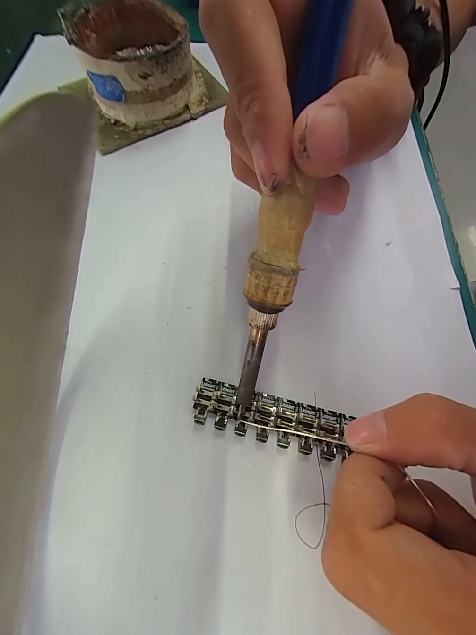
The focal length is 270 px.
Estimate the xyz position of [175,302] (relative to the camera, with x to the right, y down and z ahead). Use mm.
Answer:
(-39, -9, 171)

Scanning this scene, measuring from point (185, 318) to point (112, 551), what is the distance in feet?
0.39

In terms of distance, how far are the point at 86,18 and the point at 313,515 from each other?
1.169ft

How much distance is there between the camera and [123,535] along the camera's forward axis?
13.1 centimetres

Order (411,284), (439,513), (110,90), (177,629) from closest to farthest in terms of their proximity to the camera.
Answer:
(439,513)
(177,629)
(411,284)
(110,90)

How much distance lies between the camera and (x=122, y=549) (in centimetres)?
12.8

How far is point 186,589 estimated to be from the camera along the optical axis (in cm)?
12.2

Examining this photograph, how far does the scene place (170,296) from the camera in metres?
0.17

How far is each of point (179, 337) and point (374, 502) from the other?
122 millimetres

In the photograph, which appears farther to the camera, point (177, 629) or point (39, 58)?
point (39, 58)

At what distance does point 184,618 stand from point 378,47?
244 mm

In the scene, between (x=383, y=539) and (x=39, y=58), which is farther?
(x=39, y=58)

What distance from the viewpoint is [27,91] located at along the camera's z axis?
31.2 cm

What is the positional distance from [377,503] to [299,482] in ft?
0.21

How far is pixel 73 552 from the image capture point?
127mm

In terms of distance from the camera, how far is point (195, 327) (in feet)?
0.55

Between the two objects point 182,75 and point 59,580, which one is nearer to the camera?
point 59,580

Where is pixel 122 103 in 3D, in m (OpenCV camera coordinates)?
(-0.087, -0.161, 0.208)

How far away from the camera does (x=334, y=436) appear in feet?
0.45

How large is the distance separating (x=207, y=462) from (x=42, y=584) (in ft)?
0.27

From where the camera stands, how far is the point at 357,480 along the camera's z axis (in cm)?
8.4

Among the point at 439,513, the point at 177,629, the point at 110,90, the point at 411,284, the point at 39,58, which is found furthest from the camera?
the point at 39,58

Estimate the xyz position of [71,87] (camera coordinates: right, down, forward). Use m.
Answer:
(-0.142, -0.197, 0.237)
